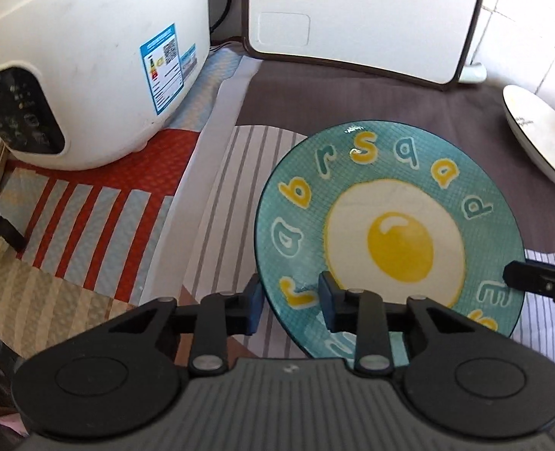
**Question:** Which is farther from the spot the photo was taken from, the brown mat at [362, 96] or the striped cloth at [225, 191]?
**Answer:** Probably the brown mat.

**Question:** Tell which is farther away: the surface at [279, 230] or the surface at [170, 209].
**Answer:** That's the surface at [170, 209].

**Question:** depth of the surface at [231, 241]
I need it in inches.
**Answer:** Depth: 7.7 inches.

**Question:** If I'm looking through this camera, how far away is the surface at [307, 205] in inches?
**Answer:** The camera is 7.6 inches from the surface at [307, 205].

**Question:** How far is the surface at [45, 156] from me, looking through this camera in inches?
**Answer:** Depth: 6.8 inches.

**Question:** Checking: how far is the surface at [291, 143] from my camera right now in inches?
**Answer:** Approximately 9.3 inches.

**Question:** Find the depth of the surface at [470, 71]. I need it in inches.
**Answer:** Roughly 11.1 inches.

